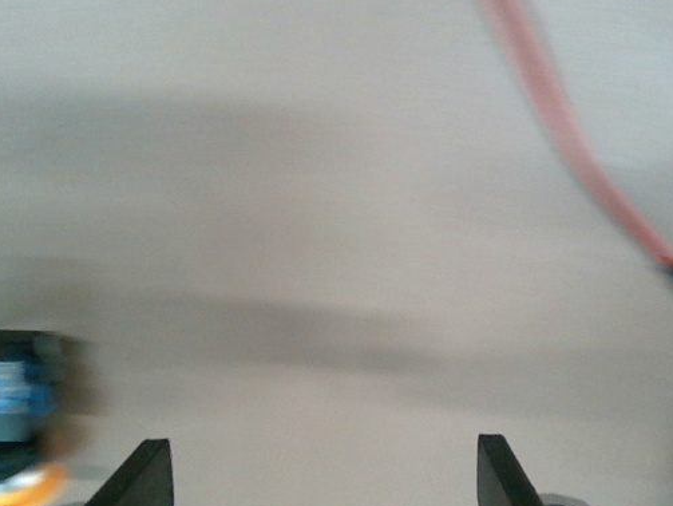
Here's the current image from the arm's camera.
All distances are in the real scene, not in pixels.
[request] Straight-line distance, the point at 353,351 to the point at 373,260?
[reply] 0.045m.
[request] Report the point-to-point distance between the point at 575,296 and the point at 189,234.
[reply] 0.171m.
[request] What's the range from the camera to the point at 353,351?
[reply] 0.238m.
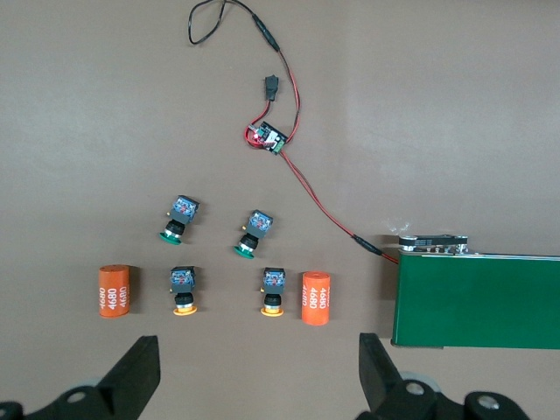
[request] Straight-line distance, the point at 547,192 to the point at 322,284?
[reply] 0.424m.
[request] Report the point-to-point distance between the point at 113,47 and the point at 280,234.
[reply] 0.406m.
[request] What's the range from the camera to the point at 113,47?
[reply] 0.540m.
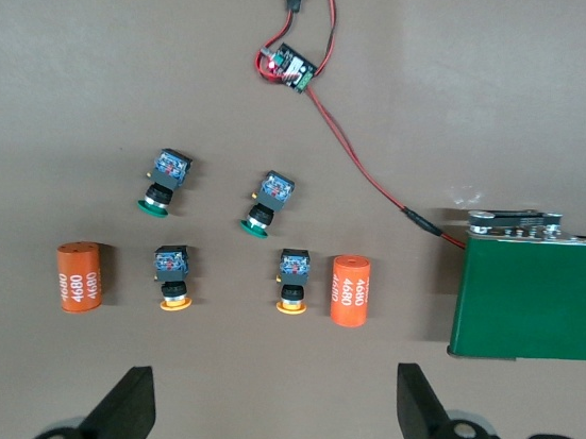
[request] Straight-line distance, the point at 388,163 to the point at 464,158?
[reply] 0.093m.
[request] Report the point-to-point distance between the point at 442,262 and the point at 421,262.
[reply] 0.028m.
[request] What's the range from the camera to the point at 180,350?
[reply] 0.573m.
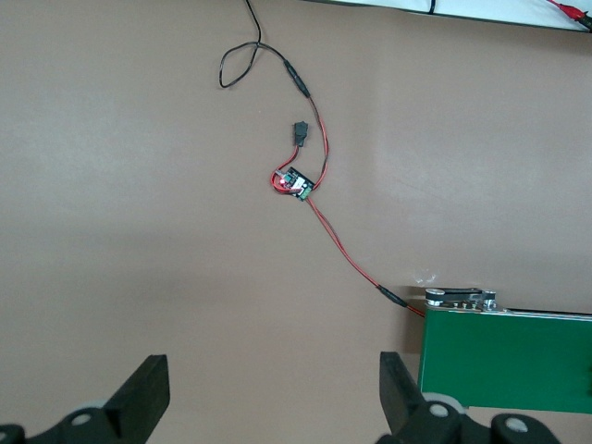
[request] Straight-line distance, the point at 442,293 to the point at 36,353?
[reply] 0.672m.
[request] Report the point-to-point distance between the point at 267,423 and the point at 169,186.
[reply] 0.437m.
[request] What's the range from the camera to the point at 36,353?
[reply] 0.598m.
